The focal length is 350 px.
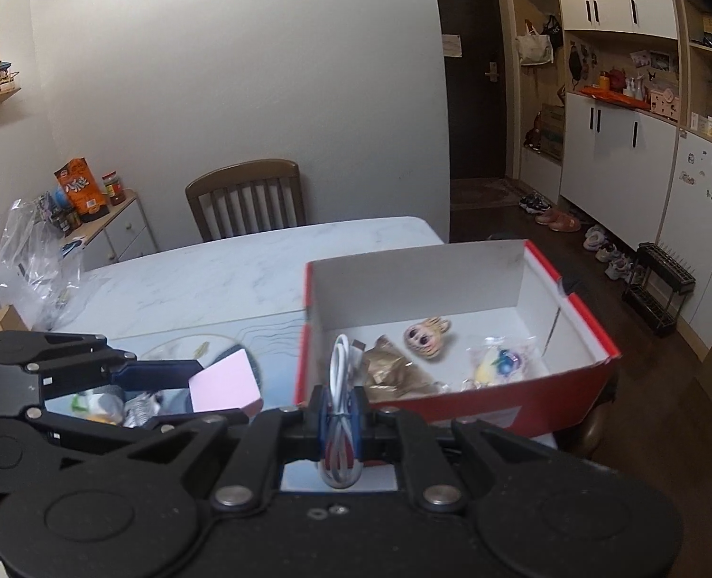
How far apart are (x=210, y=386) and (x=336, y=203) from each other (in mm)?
1275

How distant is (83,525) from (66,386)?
14.8 centimetres

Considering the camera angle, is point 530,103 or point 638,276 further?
point 530,103

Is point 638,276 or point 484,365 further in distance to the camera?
point 638,276

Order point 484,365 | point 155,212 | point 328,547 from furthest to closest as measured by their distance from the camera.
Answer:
1. point 155,212
2. point 484,365
3. point 328,547

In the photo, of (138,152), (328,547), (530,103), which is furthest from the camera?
(530,103)

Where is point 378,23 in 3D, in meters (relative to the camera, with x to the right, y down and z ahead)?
(0.093, -0.954, 1.000)

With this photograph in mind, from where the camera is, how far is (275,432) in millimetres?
82

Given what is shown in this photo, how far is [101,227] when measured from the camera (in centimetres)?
97.7

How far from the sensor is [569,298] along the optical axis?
315 millimetres

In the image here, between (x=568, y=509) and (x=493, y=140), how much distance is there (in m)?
3.304

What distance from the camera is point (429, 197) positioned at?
1417 mm

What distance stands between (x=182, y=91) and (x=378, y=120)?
744 millimetres

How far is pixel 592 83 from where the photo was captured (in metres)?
1.728

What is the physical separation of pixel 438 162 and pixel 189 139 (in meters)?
0.976

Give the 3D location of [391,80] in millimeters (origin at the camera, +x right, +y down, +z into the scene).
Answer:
(136, -770, 1136)

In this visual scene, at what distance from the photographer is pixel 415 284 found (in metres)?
0.436

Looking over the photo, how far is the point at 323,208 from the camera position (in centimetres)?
139.7

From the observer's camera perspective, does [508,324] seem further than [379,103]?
No

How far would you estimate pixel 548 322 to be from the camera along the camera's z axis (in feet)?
1.201

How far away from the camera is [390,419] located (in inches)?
4.00

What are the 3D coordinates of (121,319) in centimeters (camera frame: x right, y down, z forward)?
(-43.5, 5.0, 55.0)

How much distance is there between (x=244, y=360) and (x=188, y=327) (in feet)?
1.223
